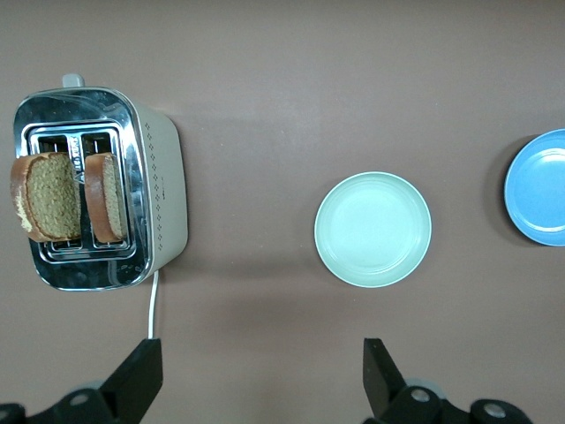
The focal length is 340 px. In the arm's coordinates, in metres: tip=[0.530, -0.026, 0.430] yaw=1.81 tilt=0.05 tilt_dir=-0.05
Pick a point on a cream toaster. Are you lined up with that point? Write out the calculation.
Cream toaster: at (168, 203)
Going straight down, the gripper lands at: (283, 217)
Error right in the picture ≈ -0.162 m
Error up in the picture ≈ 0.039 m
Picture right, in the arm's axes = (cos(yaw), sin(yaw)) = (cos(1.81), sin(1.81)) = (-0.237, 0.972)
Picture up, in the arm's axes = (-sin(yaw), cos(yaw)) = (-0.972, -0.237)
Move = error right × picture right + error up × picture up = -0.162 × (-0.237, 0.972) + 0.039 × (-0.972, -0.237) = (0.000, -0.167) m
Target = tip + move = (0.530, -0.026) + (0.000, -0.167) = (0.530, -0.193) m
Length of the move = √(0.000² + (-0.167)²) = 0.167 m
Lined up (within 0.02 m)? 0.167 ≥ 0.02, so no
